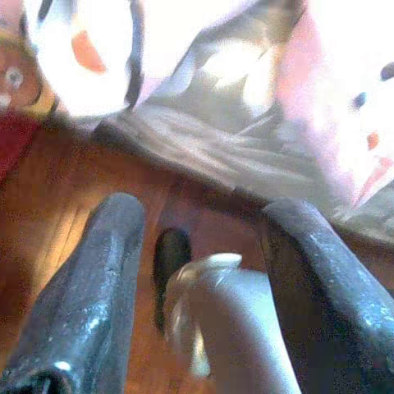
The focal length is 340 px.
1. How much distance separates the camera from the wooden floor at x=37, y=238? Tell me briefly.
The wooden floor at x=37, y=238 sits about 23.5 inches away.
2. Give the depth of the point at x=197, y=48 relative to the camera. Tell me briefly.
Close to 8.2 inches.
3. Find the depth of the point at x=17, y=92. Tell me briefly.
8.3 inches, roughly.
